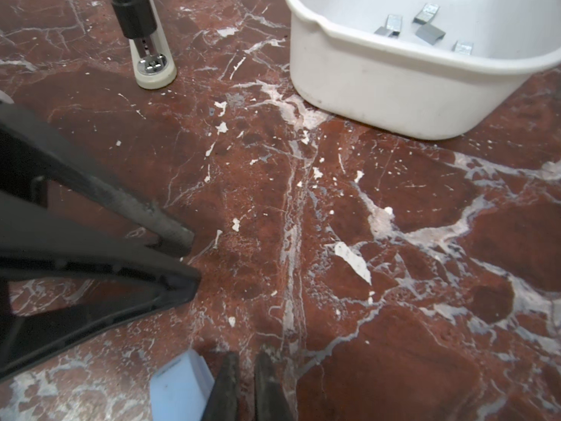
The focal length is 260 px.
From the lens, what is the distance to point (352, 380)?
0.433 ft

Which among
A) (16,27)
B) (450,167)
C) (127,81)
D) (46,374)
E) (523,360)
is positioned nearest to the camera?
(46,374)

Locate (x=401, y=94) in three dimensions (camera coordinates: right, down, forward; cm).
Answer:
(7.3, -6.7, 17.3)

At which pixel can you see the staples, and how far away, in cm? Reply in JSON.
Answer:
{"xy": [423, 19], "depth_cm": 26.7}

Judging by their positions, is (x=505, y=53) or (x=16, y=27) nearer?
(x=505, y=53)

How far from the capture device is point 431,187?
0.19 m

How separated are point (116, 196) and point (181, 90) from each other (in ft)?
0.53

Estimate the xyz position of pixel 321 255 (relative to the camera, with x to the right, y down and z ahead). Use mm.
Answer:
(23, 26, 160)

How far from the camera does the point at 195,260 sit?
152 millimetres

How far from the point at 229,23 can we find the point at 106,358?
0.979 ft

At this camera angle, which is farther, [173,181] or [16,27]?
[16,27]

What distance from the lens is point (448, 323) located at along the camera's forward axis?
0.15m

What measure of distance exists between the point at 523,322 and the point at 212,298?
0.543 ft

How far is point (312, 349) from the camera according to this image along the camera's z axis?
0.446ft

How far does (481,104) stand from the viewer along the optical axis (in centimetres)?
17.1

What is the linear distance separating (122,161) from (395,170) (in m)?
0.20

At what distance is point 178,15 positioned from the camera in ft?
0.90

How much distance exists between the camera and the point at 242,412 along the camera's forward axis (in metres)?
0.12
